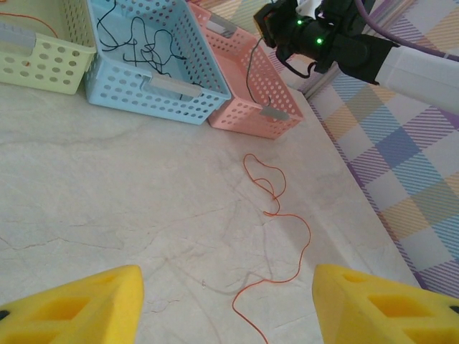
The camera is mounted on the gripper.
In the wrist camera image, does the gripper need to move up or down to point straight at the light-blue plastic basket at (120, 85)?
Answer: Should be up.
How far forward until the jaws are level with the light-blue plastic basket at (120, 85)? A rough figure will do.
Answer: Something like 311 mm.
In the approach direction, what's the distance between the fingertips and the pink basket at (241, 115)? A rough figure will do.
Answer: About 435 mm.
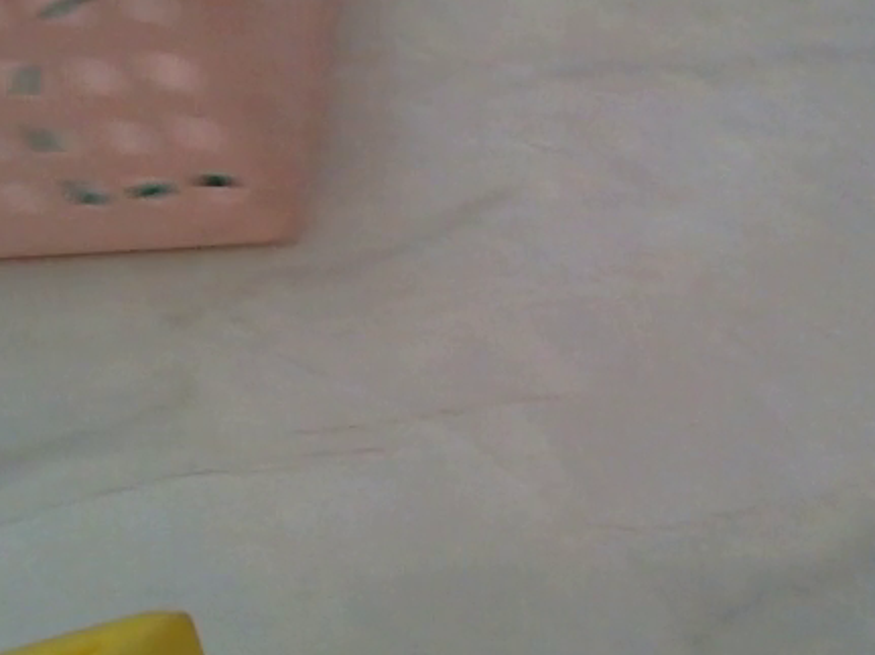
In the wrist camera image, does the gripper need to move up or down to point straight at the pink basket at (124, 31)?
Answer: Should be up.
How far forward until the jaws are level with the pink basket? A rough figure will do.
Answer: Something like 85 mm.
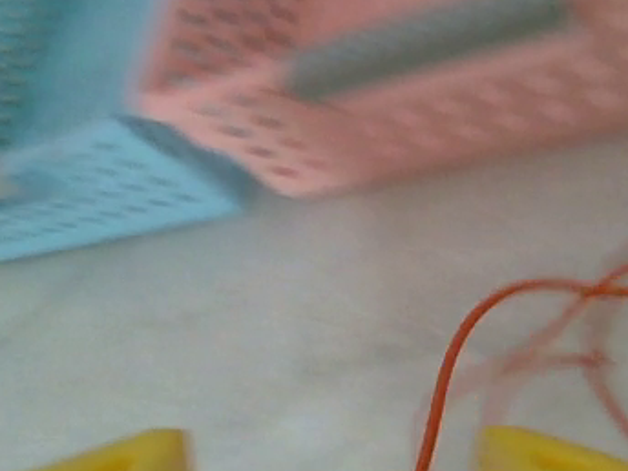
In the wrist camera image, does the gripper need to move up or down to point straight at the grey strip at (530, 8)?
Answer: Should be up.
How far forward until the jaws are level with the grey strip at (530, 8)? A rough figure will do.
Answer: Something like 104 mm.
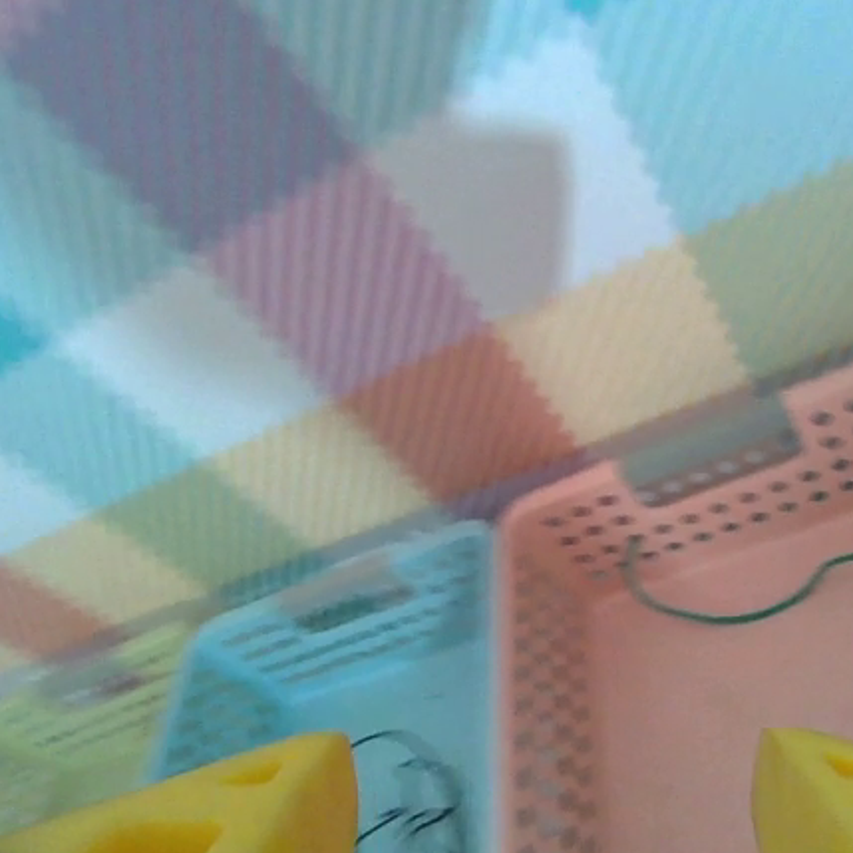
How far forward until the jaws are level with the pink basket at (635, 710)? A rough figure will do.
Answer: Something like 218 mm.
